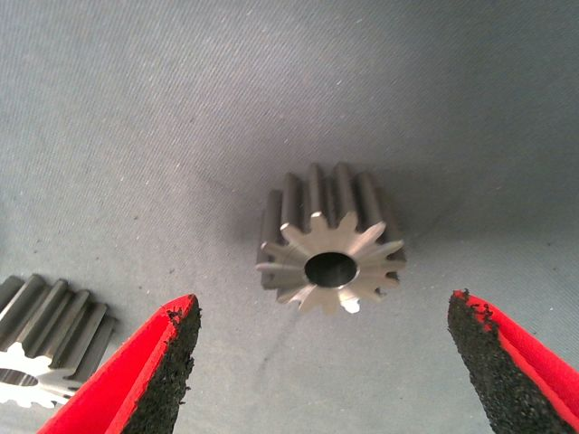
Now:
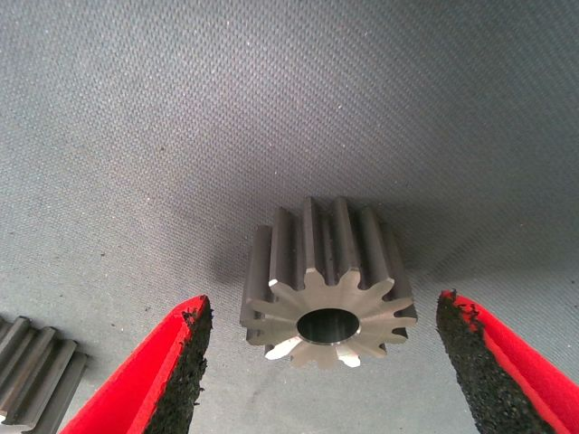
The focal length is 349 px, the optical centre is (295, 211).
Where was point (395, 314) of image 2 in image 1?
[388, 257]
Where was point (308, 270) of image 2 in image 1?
[313, 215]
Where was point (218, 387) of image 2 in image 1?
[231, 352]
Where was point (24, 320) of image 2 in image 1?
[63, 283]
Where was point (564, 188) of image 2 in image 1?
[532, 154]
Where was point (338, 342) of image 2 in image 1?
[340, 286]
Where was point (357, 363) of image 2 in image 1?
[357, 309]
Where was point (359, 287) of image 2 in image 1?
[356, 230]
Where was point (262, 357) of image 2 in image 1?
[272, 320]
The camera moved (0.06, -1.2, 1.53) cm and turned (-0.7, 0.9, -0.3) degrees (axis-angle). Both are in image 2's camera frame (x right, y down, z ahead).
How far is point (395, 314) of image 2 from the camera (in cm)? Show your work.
Match in image 1: (388, 257)
Lens distortion: small
Corrected for the turn = (388, 257) rotated by (0.7, -0.9, 0.3) degrees = (382, 253)
Shift in y = 253 − 314 = -61 px
Pixels from centre = 253 − 211 = 42 px
Depth = (focal length × move down − pixels from centre × move ahead) / shift = (349 × (-1.2) − 42 × 1.53) / (-61) = (-418.8 − 64.26) / (-61) = -483.06 / (-61) = 7.9 cm
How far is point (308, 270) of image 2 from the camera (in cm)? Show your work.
Match in image 1: (313, 215)
Lens distortion: small
Corrected for the turn = (313, 215) rotated by (0.7, -0.9, 0.3) degrees = (307, 211)
Shift in y = 211 − 270 = -59 px
Pixels from centre = 211 − 211 = 0 px
Depth = (focal length × move down − pixels from centre × move ahead) / shift = (349 × (-1.2) − 0 × 1.53) / (-59) = (-418.8 − 0) / (-59) = -418.8 / (-59) = 7.1 cm
